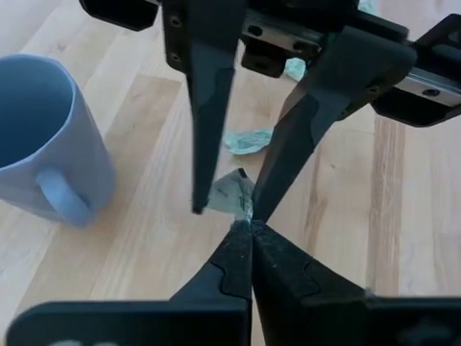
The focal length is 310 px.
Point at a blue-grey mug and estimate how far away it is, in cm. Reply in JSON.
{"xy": [9, 135], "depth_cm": 21.4}
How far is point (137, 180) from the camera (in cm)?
26.3
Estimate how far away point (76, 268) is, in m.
0.230
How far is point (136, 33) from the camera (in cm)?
35.0
